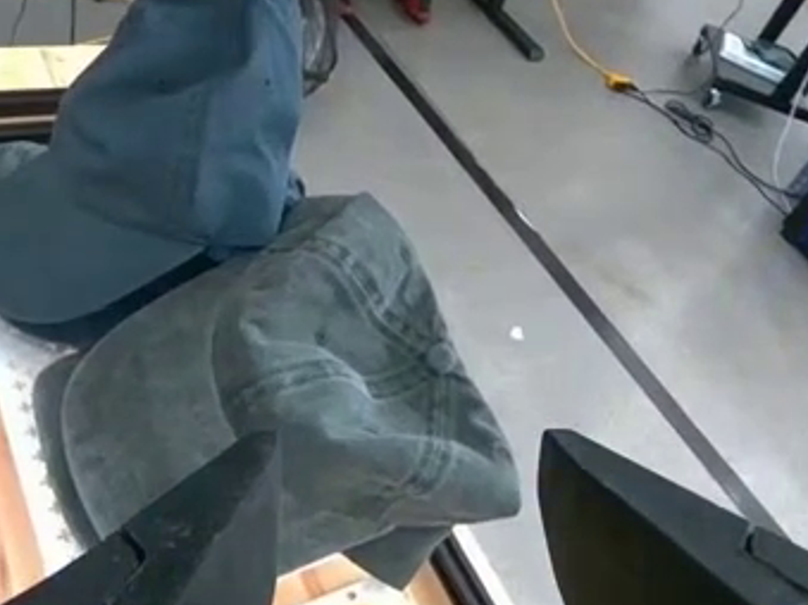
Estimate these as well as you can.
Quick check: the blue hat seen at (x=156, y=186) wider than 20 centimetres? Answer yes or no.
no
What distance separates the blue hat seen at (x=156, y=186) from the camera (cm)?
approx. 40.6 centimetres
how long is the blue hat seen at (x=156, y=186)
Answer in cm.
approx. 22.2 centimetres
